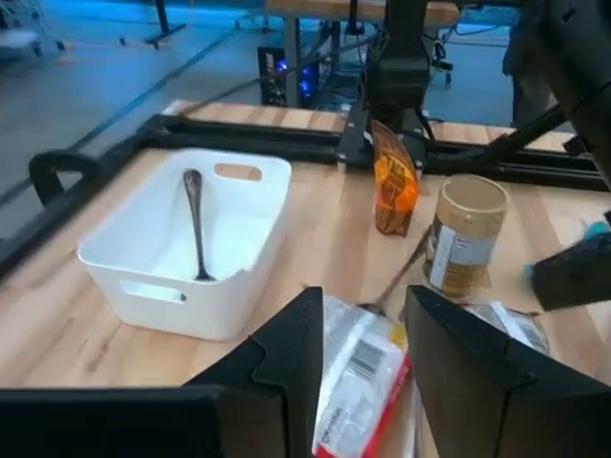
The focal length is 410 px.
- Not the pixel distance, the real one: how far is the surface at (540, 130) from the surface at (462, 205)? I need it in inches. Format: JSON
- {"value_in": 10.0}
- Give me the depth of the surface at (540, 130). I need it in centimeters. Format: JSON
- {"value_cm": 50.8}
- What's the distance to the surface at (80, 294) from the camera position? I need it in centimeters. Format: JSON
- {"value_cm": 41.7}
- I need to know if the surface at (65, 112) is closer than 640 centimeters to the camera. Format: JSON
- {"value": true}
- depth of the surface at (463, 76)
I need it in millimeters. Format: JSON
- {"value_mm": 3292}
